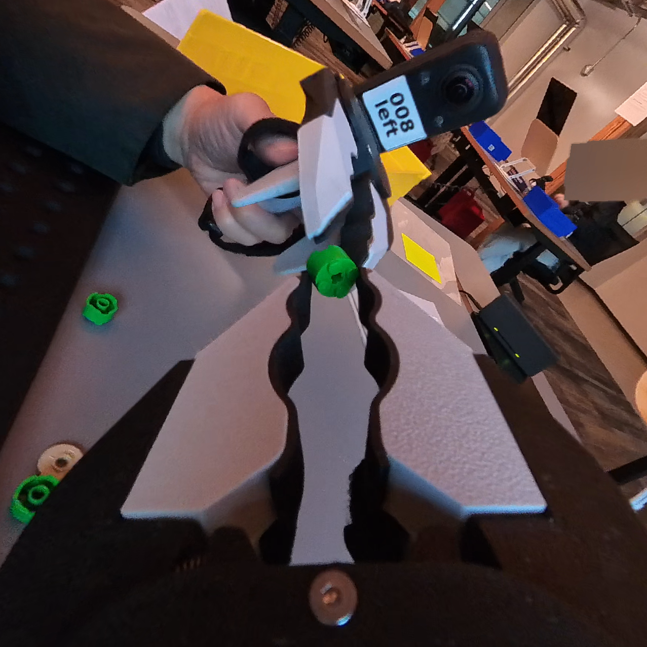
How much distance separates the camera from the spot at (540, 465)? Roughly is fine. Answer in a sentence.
Relative to the camera, the spot at (540, 465) sits at a depth of 7 cm.
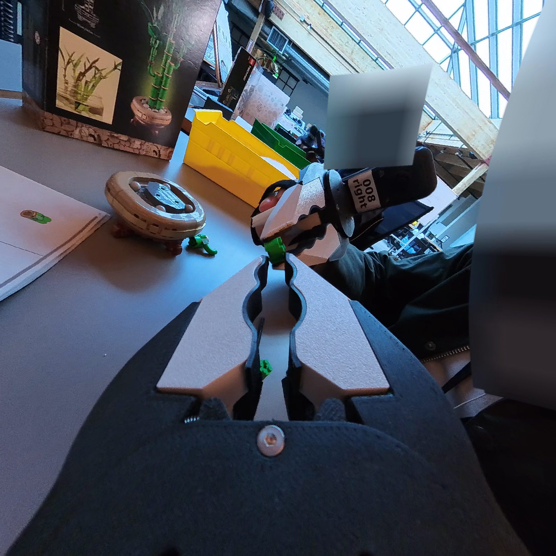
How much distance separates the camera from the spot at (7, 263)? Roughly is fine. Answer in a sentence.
Relative to the camera, the spot at (7, 263) sits at a depth of 17 cm.
